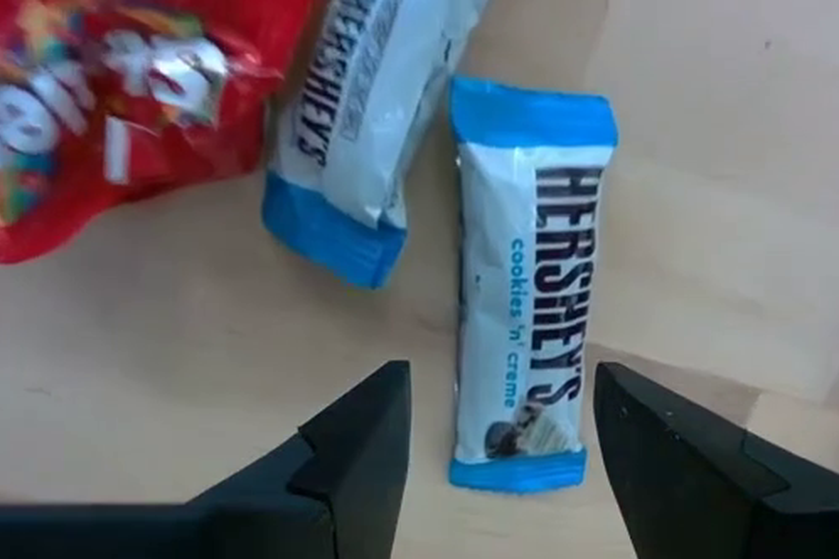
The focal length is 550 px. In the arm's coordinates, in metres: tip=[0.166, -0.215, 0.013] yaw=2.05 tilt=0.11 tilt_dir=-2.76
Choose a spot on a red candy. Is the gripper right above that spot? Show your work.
Red candy: at (100, 95)
Going straight down, the gripper lands at: (514, 377)
Gap right in the image ≈ -0.072 m
Gap up in the image ≈ 0.056 m
Image right, in the arm's axes = (cos(yaw), sin(yaw)) = (cos(2.05), sin(2.05)) = (-0.461, 0.887)
Image up, in the arm's axes = (-sin(yaw), cos(yaw)) = (-0.887, -0.461)
Move = gap right × image right + gap up × image up = -0.072 × (-0.461, 0.887) + 0.056 × (-0.887, -0.461) = (-0.016, -0.090) m
New position = tip + move = (0.166, -0.215) + (-0.016, -0.090) = (0.150, -0.305) m
Length of the move = √((-0.016)² + (-0.090)²) = 0.091 m
Lined up (within 0.02 m)? 0.091 ≥ 0.02, so no
